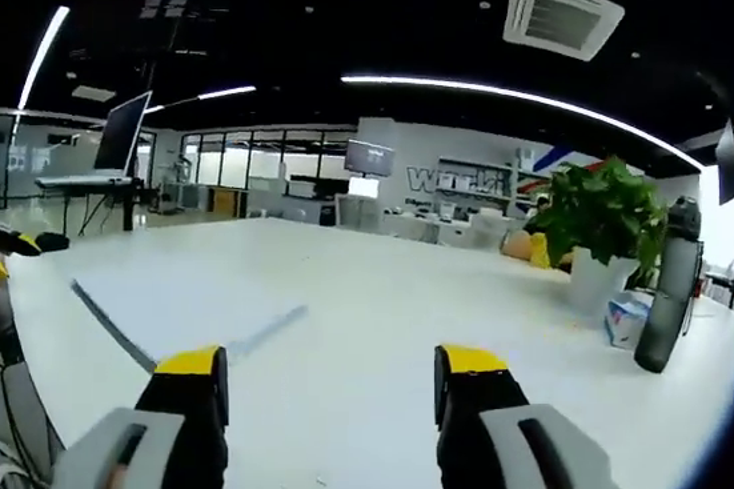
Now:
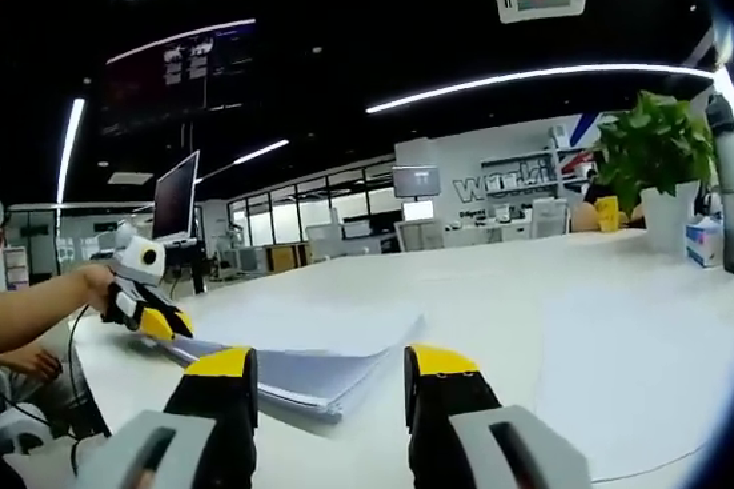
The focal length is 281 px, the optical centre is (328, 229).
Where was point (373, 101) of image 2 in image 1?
[351, 72]
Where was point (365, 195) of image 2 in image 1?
[318, 157]
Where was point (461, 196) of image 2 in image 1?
[411, 183]
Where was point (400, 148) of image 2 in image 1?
[364, 122]
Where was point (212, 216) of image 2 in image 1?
[164, 146]
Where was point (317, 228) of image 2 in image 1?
[263, 180]
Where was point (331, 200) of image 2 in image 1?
[283, 155]
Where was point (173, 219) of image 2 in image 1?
[111, 155]
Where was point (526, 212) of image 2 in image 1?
[470, 217]
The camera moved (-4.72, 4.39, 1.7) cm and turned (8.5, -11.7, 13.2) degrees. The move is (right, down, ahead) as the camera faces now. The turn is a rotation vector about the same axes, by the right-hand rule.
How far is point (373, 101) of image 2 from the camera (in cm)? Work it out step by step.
In image 1: (351, 72)
Lens distortion: too large to triangulate
Estimated depth: about 383.3 cm
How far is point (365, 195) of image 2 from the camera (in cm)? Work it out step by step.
In image 1: (318, 157)
Lens distortion: small
Corrected for the turn = (318, 157) rotated by (-8.5, 11.7, -13.2) degrees = (364, 197)
Shift in y = 197 - 195 = 2 px, too small to triangulate
Estimated depth: about 549.0 cm
